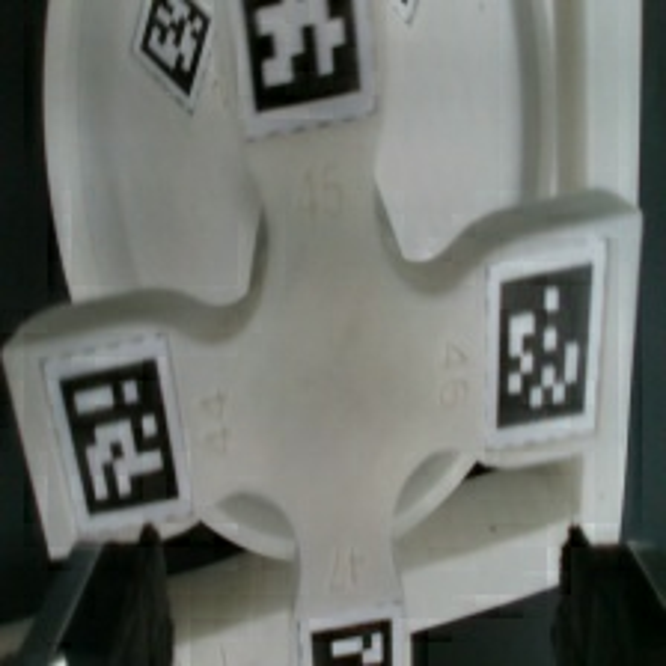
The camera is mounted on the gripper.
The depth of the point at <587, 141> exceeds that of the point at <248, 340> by 0.083 metres.
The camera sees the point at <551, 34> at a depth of 0.180 metres.
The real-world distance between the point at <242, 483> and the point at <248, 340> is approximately 0.020 metres.
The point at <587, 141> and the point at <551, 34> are 0.027 metres apart.
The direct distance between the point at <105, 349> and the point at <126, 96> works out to 0.112 metres.
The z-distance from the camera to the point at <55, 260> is 0.199 metres.
